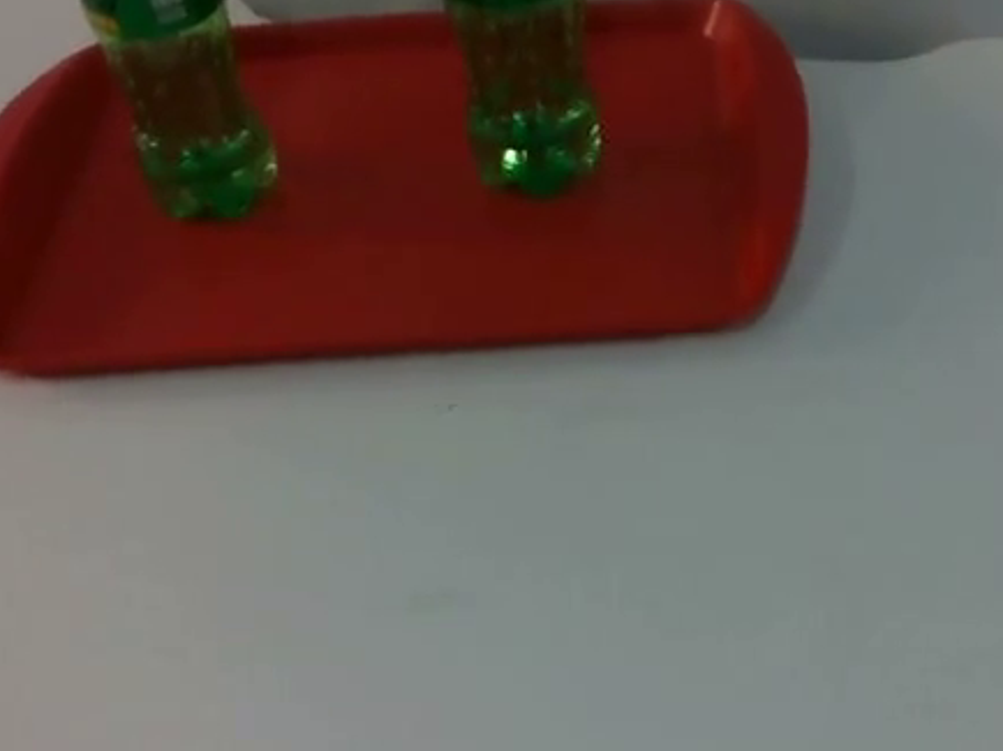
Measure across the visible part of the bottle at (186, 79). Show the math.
Actual size ≈ 4.8 cm
Edge pixels: (127, 98), (233, 65)
Size in the image = √((233 − 127)² + (98 − 65)²) = 111 px
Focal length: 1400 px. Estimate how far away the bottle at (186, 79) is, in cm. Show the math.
Distance = focal length × actual size / size in the image = 1400 × 4.8 / 111 = 60.5 cm
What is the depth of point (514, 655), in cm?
49.2
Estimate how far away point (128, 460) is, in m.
0.566
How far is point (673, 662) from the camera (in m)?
0.486
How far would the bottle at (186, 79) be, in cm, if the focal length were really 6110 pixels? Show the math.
Distance = focal length × actual size / size in the image = 6110 × 4.8 / 111 = 264.2 cm
